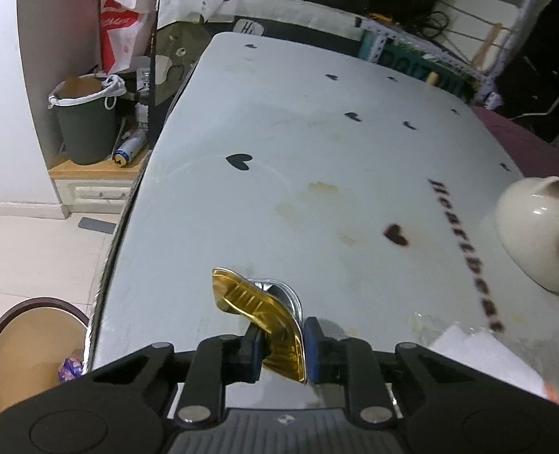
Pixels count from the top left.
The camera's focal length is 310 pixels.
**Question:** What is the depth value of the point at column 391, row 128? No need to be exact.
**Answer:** 43 centimeters

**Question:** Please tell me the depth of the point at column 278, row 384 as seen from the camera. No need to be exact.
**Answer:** 17 centimeters

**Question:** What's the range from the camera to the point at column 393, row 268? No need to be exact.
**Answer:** 25 centimeters

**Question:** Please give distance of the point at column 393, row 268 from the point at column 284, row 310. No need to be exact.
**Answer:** 14 centimeters

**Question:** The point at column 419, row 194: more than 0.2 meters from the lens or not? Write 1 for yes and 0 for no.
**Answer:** 1

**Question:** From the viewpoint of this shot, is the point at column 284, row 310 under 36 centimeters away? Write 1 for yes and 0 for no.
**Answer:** 1

